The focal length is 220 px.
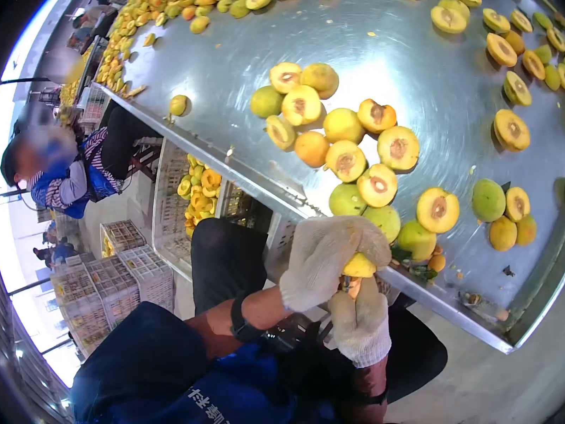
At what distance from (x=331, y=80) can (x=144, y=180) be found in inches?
56.94

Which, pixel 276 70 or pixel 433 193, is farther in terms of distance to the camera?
pixel 276 70

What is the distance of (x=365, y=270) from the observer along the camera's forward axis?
0.636 ft

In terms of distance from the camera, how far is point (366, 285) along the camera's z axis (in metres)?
0.227

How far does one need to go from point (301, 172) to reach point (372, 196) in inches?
5.22

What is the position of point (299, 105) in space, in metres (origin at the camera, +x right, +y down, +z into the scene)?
(0.025, -0.169, 0.315)

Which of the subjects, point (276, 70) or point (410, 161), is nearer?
point (410, 161)

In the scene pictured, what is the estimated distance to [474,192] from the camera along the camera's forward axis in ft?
0.778

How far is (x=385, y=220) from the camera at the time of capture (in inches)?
11.07

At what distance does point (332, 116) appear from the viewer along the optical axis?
296mm

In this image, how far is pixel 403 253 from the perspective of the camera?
27.2 centimetres

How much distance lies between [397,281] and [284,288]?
0.161 metres

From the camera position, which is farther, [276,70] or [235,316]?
[276,70]

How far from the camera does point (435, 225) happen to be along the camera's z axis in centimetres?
24.6

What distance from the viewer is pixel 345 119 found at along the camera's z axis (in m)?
0.287

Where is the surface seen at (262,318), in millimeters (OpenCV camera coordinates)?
(-28, 138, 259)

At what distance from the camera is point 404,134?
254mm

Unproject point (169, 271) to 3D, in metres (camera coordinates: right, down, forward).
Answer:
(-0.742, 0.380, 1.234)

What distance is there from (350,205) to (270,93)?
23.4 centimetres

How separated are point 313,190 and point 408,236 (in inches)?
6.79

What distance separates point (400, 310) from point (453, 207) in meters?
0.429
